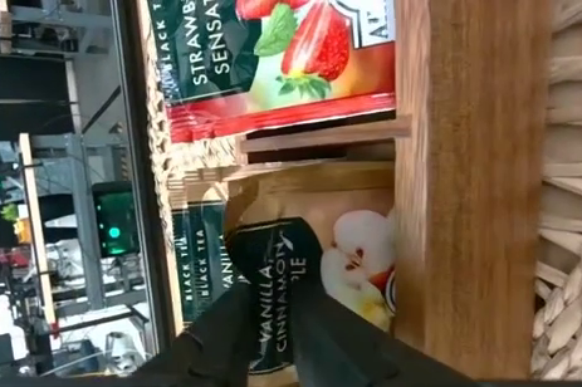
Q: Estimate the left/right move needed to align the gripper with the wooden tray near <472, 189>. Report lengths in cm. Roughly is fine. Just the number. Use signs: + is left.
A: -5
